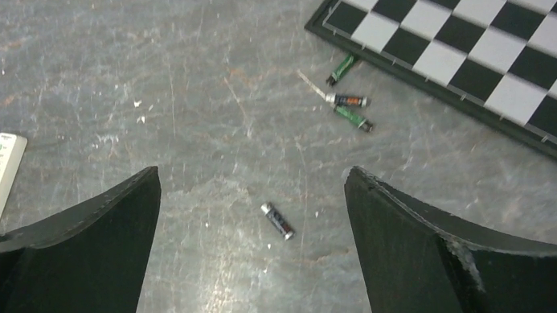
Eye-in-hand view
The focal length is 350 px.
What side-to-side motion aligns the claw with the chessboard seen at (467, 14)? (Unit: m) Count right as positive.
0.209

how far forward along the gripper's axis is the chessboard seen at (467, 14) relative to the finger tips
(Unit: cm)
22.4

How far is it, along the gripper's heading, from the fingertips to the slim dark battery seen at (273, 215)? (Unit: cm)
7.6

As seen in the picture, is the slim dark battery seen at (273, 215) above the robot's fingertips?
no

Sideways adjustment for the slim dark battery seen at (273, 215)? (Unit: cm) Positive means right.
1.9

